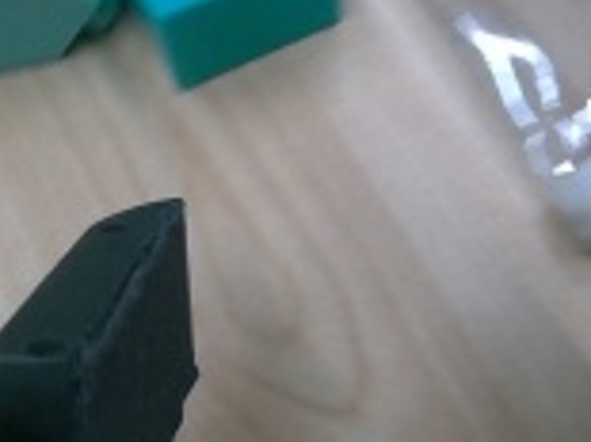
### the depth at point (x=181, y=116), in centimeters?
13.9cm.

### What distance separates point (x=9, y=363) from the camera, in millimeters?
65mm.

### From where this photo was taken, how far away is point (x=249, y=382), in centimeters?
11.8cm.

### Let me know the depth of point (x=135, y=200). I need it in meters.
0.133m.

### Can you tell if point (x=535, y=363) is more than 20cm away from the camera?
No.

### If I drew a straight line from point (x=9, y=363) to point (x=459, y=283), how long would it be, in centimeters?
7.4cm.

